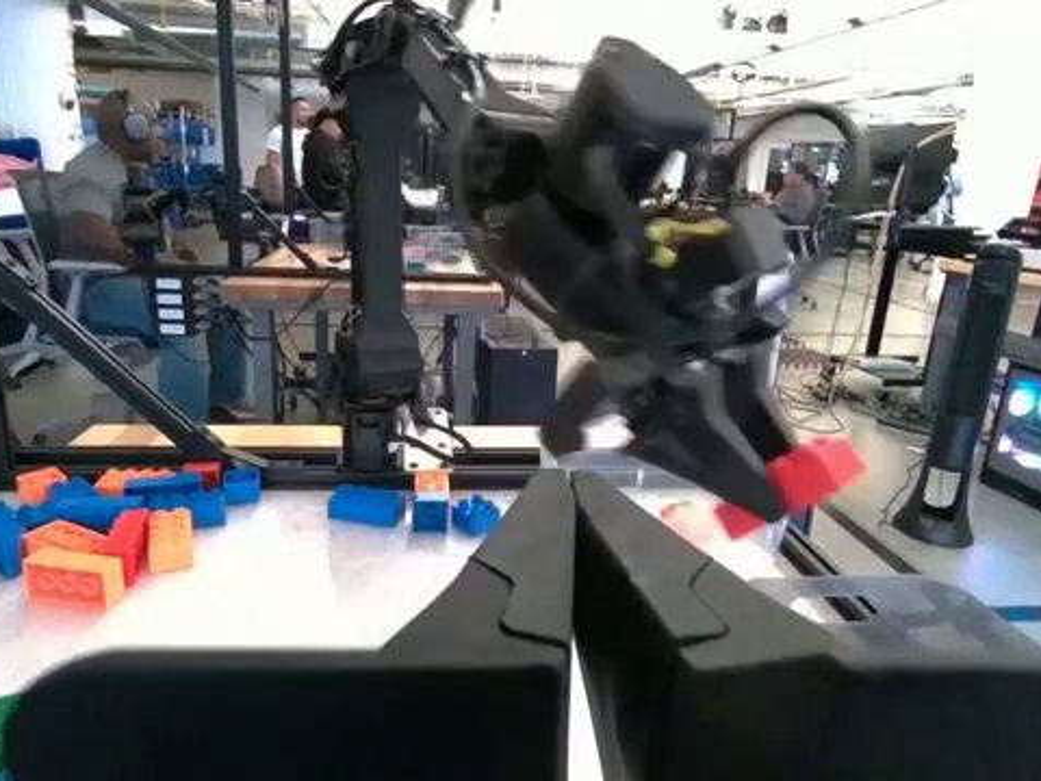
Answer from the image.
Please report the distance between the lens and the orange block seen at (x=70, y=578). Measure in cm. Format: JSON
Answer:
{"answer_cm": 49.8}
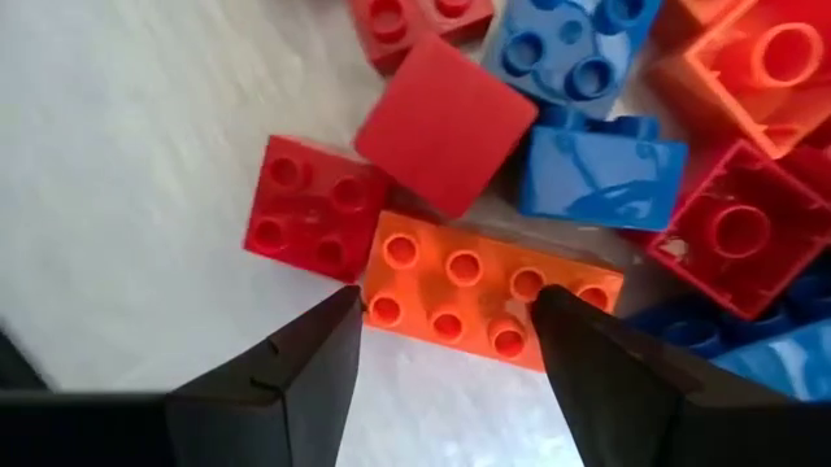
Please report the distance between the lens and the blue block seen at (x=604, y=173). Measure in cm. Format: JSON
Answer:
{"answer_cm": 8.5}
